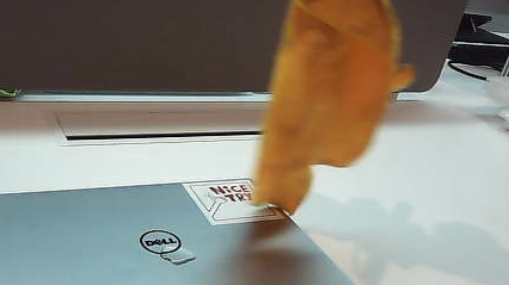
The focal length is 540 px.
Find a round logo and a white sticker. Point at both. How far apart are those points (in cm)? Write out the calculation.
Round logo: pixel (159, 242), depth ~ 52.7 cm
White sticker: pixel (224, 202), depth ~ 61.4 cm
Offset across the image ~ 7.7 cm
Depth offset = 61.4 - 52.7 = 8.7 cm
Distance = sqrt(offset across the image**2 + depth offset**2) = sqrt(7.7**2 + 8.7**2) = 11.6 cm
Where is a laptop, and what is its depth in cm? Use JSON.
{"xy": [98, 273], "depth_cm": 47.2}
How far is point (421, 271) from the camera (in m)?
0.591
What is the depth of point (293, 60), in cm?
47.4
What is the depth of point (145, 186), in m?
0.616
